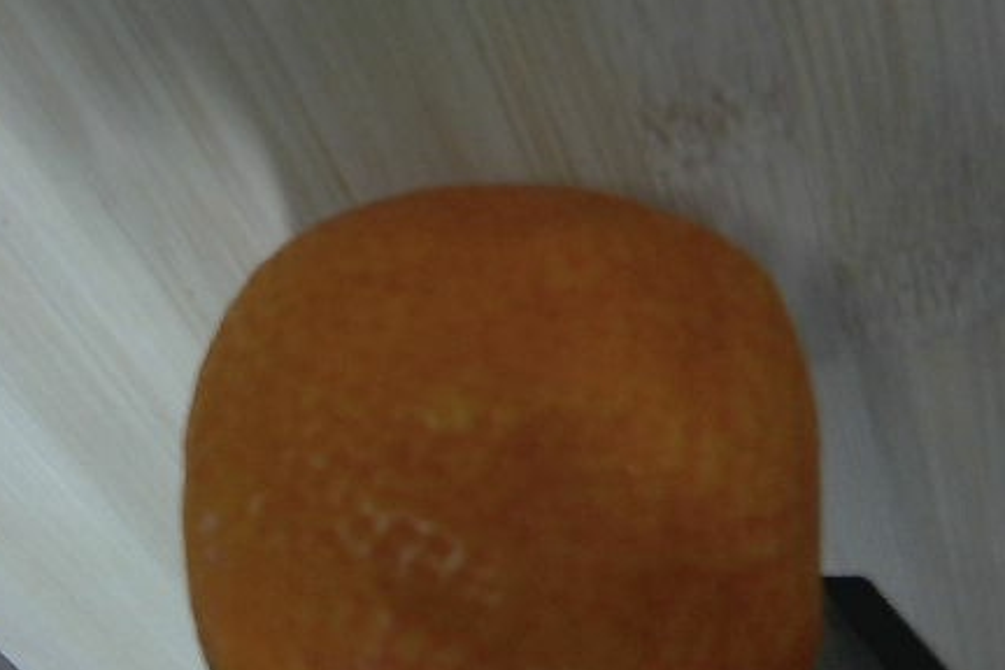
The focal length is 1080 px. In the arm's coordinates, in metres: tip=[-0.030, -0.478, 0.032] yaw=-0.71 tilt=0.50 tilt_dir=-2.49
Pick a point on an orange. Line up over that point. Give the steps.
Orange: pixel (505, 468)
Spot straight below the gripper: (511, 470)
Gap right in the image ≈ -0.001 m
Gap up in the image ≈ 0.050 m
Image right, in the arm's axes = (cos(yaw), sin(yaw)) = (cos(-0.71), sin(-0.71)) = (0.758, -0.652)
Image up, in the arm's axes = (-sin(yaw), cos(yaw)) = (0.652, 0.758)
Move = gap right × image right + gap up × image up = -0.001 × (0.758, -0.652) + 0.050 × (0.652, 0.758) = (0.032, 0.039) m
Target = tip + move = (-0.030, -0.478) + (0.032, 0.039) = (0.002, -0.439) m
Distance to move = √(0.032² + 0.039²) = 0.050 m
Lined up before the move (within 0.02 m)? 0.050 ≥ 0.02, so no
